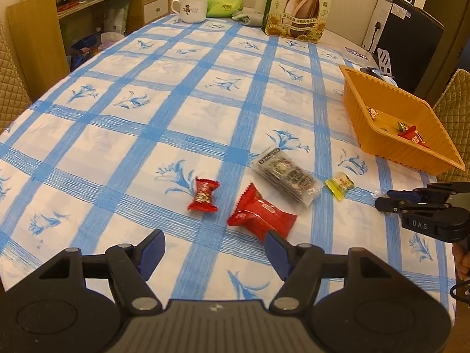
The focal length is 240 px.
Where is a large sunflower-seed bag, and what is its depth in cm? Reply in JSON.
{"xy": [298, 2], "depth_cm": 54.1}
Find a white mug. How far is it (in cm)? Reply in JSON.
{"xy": [192, 5], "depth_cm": 59.4}
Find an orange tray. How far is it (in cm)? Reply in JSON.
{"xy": [365, 90], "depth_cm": 42.6}
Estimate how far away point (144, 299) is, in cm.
6.1
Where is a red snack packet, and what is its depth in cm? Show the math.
Position in the image: (255, 213)
Edge pixels: (237, 202), (289, 232)
Span in pixels = √((289 − 237)² + (232 − 202)²) = 60 px
True span ≈ 6.3 cm
Distance from the camera = focal length × true span / span in pixels = 240 × 6.3 / 60 = 25.2 cm
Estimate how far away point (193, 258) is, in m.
0.227
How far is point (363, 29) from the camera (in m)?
1.004
